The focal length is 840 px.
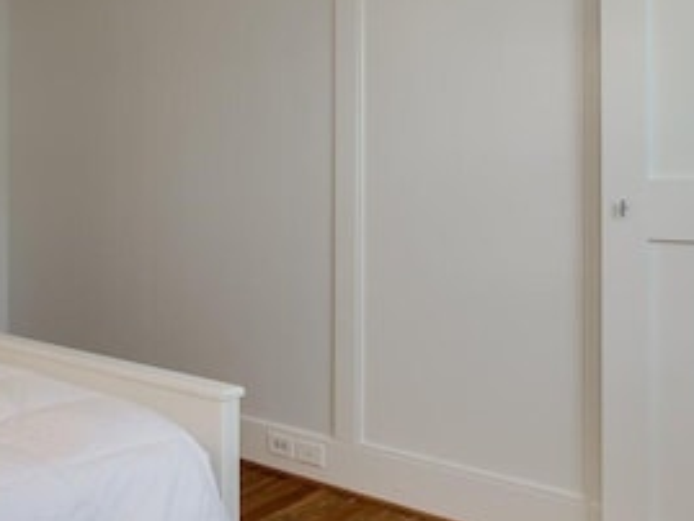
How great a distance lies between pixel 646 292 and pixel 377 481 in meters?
1.25

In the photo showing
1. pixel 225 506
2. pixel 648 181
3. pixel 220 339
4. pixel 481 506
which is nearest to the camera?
pixel 225 506

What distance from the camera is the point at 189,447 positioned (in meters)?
1.78

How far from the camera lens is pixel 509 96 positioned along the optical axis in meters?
2.75

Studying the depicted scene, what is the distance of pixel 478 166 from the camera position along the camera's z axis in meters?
2.84

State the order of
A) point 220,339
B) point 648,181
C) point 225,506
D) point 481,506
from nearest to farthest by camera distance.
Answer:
point 225,506, point 648,181, point 481,506, point 220,339

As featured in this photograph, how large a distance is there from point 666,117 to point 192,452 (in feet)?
5.32

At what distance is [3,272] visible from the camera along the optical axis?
14.7 ft

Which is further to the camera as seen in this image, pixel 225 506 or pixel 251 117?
pixel 251 117

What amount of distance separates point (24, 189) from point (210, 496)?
10.2ft

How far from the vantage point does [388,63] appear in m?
3.00

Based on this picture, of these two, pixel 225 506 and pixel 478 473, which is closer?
pixel 225 506

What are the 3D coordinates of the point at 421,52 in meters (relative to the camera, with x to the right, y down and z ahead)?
(0.26, -0.74, 2.92)

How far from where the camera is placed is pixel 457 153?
2880 mm

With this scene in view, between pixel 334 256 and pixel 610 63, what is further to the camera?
pixel 334 256

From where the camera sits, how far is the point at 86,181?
4080 mm

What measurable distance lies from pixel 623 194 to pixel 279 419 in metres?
1.67

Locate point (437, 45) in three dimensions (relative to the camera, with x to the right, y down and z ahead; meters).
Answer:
(0.31, -0.76, 2.88)

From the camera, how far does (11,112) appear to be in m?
4.42

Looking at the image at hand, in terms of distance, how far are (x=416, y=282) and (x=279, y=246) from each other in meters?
0.65

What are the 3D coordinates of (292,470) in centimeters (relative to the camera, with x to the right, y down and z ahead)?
(-22, 82, 342)

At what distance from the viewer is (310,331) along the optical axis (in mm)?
3333

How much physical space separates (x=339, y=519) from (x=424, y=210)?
43.9 inches
